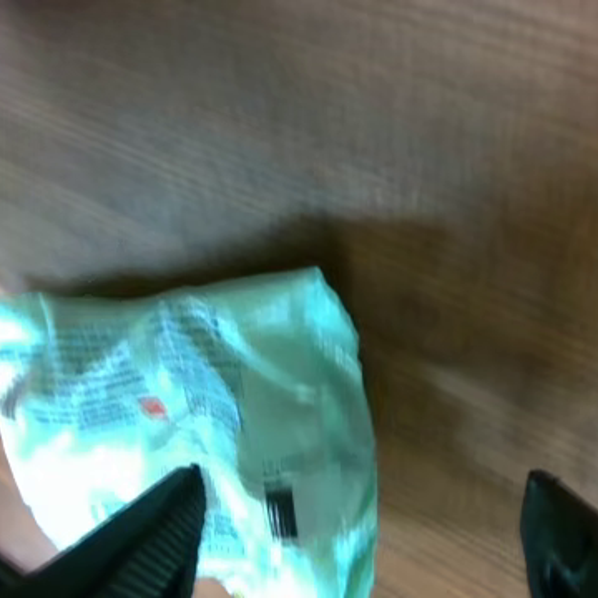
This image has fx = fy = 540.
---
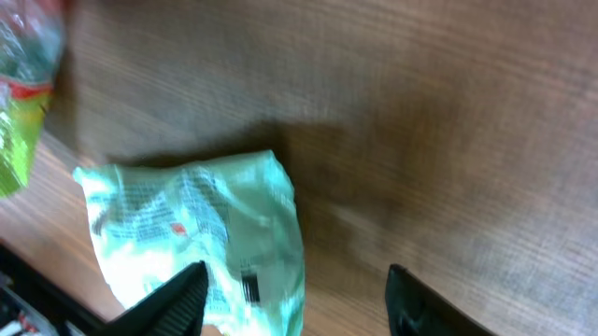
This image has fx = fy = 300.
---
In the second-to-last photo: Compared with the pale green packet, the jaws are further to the right in the image.
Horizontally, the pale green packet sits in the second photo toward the left.
